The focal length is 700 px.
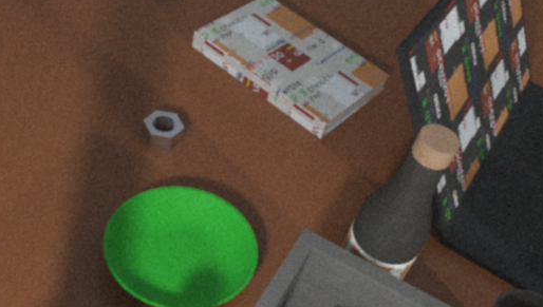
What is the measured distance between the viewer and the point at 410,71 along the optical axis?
2.134ft

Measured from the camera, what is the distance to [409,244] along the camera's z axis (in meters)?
0.544

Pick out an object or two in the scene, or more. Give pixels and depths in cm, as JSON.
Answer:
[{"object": "book", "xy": [291, 63], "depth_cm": 86.8}, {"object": "nut", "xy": [164, 123], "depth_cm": 77.0}, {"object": "bottle", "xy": [403, 205], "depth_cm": 53.0}]

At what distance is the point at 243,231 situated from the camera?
2.205 feet

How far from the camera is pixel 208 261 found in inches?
25.99

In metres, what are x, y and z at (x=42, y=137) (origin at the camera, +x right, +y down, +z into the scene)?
(-0.240, -0.016, 0.730)

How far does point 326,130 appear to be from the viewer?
82.8 centimetres

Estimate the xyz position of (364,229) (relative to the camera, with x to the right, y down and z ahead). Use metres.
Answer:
(0.075, 0.061, 0.554)

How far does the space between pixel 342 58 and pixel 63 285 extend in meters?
0.463

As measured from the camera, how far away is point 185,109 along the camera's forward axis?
80.6 cm

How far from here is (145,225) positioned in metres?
0.669

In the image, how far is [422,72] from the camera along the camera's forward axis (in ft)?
2.200
